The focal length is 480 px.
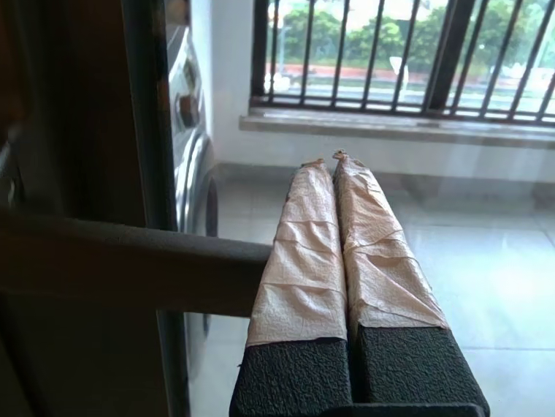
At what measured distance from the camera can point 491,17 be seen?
1.749 m

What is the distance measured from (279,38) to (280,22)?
0.204 feet

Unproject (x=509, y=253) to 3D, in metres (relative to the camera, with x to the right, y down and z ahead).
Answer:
(0.822, 0.157, 1.681)

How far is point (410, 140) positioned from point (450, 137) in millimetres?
150

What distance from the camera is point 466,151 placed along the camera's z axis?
1810 mm

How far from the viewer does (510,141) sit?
5.834ft

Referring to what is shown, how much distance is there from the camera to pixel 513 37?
5.868 feet

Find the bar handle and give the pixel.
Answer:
(76, 262)

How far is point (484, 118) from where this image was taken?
1910mm

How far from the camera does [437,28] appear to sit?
1769 mm

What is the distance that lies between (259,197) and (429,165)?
2.200 feet

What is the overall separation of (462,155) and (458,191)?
161 millimetres

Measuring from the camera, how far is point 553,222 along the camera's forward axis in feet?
6.055

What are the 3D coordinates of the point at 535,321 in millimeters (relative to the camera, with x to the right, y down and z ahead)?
(786, 343, 1443)

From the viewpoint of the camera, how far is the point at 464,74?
6.128ft
